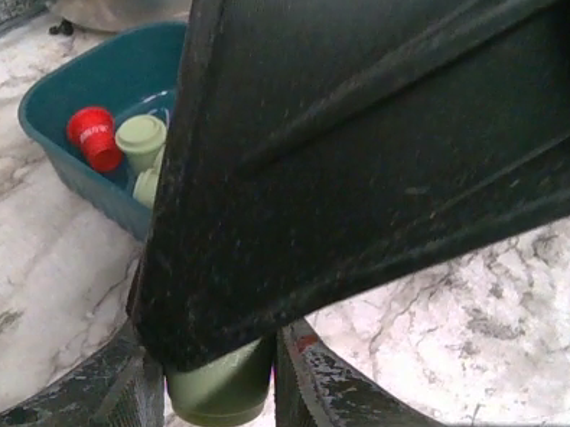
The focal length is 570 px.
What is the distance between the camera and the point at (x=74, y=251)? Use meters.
0.377 meters
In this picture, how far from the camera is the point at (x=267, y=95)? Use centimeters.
7.7 centimeters
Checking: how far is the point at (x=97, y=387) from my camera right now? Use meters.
0.085 meters
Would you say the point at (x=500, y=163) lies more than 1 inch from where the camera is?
yes
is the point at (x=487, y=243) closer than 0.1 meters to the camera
yes
